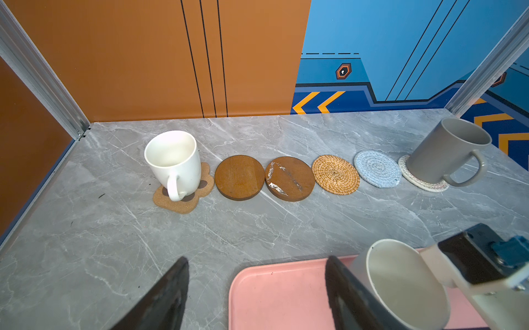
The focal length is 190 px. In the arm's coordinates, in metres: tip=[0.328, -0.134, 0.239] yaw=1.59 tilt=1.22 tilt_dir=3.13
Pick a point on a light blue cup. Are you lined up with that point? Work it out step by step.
Light blue cup: at (401, 282)
Where the gripper would land if it went straight down: (244, 320)
Offset right in the image ~ 0.202 m
Offset up in the image ~ 0.028 m
Image right, in the arm's axes = (cos(yaw), sin(yaw)) = (cos(1.59), sin(1.59)) = (-0.019, 1.000)
Image up, in the arm's axes = (-sin(yaw), cos(yaw)) = (-1.000, -0.019)
Move = offset right * image right + offset up * image up = 0.202 * (-0.019, 1.000) + 0.028 * (-1.000, -0.019) = (-0.032, 0.201) m
Goal = tip + move = (0.328, -0.134) + (-0.032, 0.201) = (0.296, 0.067) m
Length of the move = sqrt((-0.032)**2 + 0.201**2) = 0.204 m
Lined up (within 0.02 m)? 0.204 >= 0.02, so no
